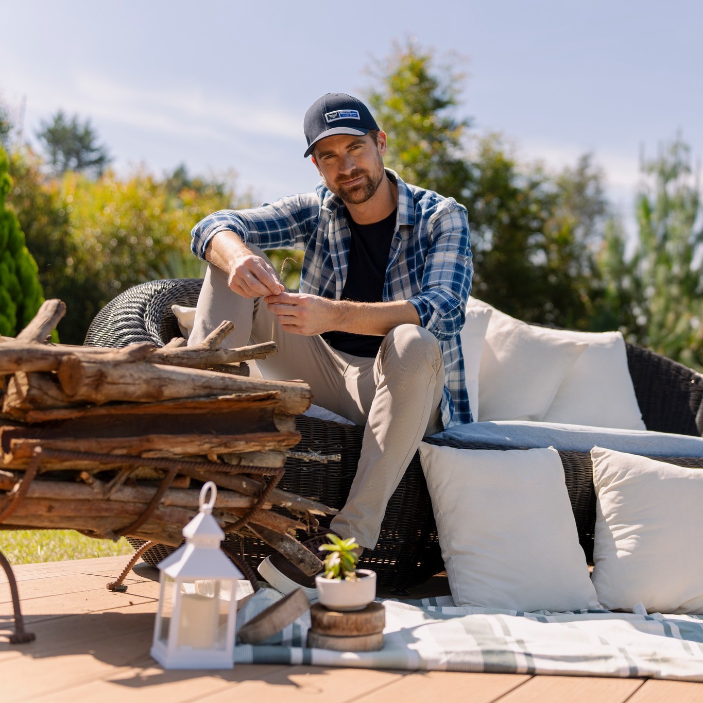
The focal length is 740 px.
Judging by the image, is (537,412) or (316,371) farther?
(537,412)

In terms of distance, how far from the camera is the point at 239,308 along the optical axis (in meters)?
2.04

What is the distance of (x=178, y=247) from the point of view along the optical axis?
22.3 feet

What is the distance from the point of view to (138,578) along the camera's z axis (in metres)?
2.13

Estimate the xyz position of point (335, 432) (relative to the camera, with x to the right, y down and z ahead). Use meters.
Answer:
(-0.04, 0.22, 1.95)

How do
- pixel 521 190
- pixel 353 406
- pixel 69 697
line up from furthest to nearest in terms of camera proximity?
pixel 521 190 > pixel 353 406 > pixel 69 697

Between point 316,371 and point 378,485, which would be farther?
point 316,371

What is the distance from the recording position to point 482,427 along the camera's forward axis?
90.5 inches

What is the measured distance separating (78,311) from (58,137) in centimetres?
2324

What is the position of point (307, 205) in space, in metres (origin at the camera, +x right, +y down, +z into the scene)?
(-0.15, -0.50, 2.50)

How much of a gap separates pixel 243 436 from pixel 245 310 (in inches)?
24.3

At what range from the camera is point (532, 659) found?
4.90 ft

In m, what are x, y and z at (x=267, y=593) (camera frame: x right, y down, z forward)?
(-0.20, 0.57, 1.73)

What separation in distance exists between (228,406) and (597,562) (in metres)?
1.23

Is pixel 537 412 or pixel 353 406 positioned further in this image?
pixel 537 412

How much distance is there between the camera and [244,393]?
4.99 ft

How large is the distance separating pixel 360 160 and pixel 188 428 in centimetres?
118

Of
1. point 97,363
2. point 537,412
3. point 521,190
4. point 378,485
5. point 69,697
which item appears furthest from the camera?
point 521,190

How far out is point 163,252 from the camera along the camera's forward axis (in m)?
6.80

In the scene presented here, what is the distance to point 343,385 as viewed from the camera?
7.29 feet

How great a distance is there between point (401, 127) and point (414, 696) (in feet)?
24.7

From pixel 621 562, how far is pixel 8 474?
5.24ft

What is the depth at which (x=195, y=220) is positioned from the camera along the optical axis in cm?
699
